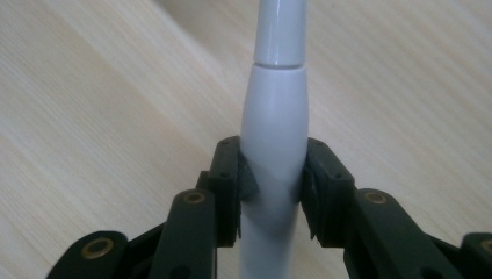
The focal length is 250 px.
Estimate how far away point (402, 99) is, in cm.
16.9
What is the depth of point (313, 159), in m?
0.085
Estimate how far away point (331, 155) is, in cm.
8.6
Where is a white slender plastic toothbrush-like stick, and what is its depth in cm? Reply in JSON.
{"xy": [274, 129], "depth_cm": 8.0}
